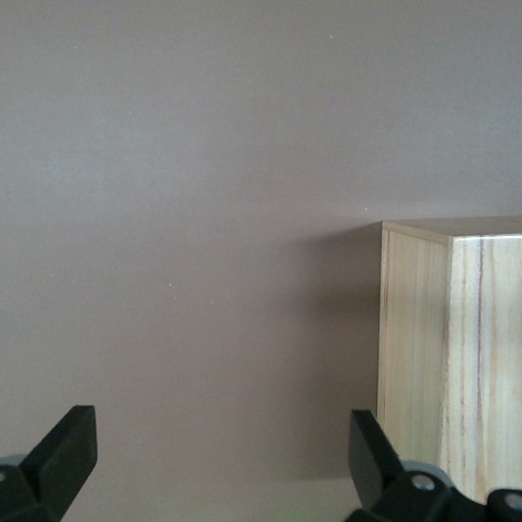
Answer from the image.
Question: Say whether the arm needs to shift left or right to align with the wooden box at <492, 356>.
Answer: Right, judging by the image.

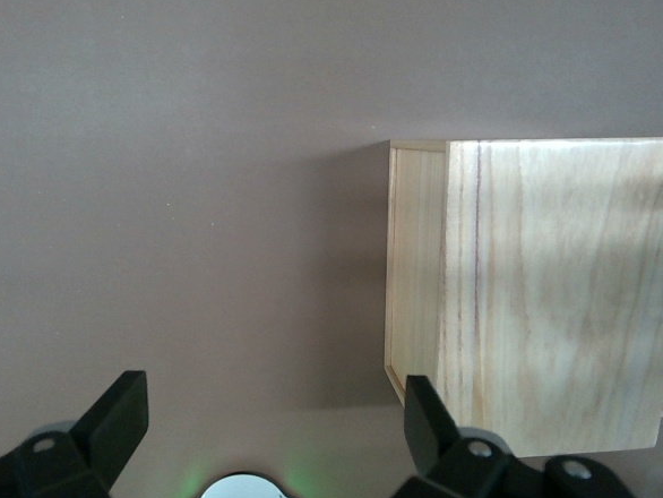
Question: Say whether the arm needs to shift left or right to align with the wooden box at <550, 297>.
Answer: Right, judging by the image.

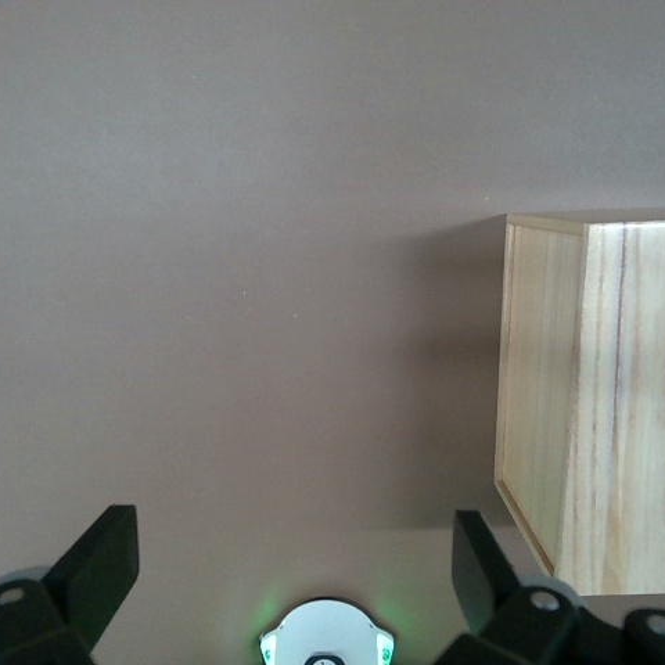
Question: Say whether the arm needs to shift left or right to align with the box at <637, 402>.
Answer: Right, judging by the image.

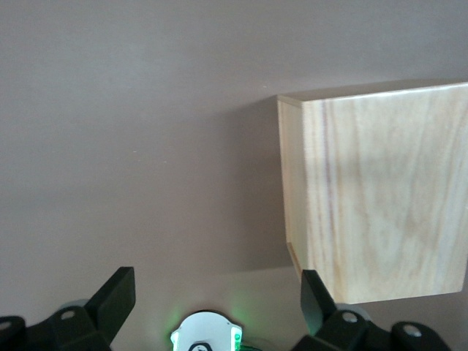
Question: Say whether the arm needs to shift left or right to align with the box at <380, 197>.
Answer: Right, judging by the image.

